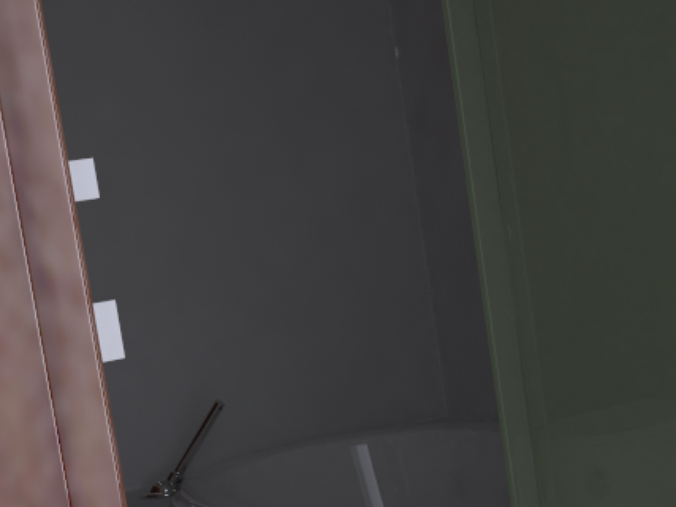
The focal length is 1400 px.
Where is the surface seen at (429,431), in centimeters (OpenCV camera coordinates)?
(23, 44, 344)

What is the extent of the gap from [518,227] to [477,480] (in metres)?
1.72

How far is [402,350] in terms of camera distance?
148 inches

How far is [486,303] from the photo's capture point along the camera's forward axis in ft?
5.72

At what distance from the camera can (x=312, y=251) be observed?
12.0 ft

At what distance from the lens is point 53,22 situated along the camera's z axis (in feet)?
11.0

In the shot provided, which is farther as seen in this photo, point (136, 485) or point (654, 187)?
point (136, 485)

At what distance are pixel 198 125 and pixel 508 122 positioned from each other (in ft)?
6.20

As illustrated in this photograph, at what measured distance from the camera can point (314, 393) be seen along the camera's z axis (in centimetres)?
363

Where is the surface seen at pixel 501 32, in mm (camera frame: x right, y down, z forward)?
(190, -257, 1698)

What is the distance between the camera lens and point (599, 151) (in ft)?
5.16

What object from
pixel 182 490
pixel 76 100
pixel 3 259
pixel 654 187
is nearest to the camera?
pixel 3 259

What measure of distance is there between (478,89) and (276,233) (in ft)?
6.19

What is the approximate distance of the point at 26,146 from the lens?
1.83ft

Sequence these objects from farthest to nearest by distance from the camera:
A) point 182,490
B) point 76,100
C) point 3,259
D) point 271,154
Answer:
point 271,154 → point 76,100 → point 182,490 → point 3,259

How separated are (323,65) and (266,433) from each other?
37.6 inches

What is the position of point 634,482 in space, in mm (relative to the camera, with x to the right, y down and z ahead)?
(334, 259, 1593)

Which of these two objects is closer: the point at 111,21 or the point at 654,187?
the point at 654,187

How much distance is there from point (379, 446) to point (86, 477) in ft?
9.66

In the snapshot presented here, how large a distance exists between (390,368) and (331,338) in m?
0.19

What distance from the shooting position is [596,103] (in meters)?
1.57

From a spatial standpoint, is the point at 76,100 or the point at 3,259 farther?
the point at 76,100

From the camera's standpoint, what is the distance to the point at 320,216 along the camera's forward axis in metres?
3.66
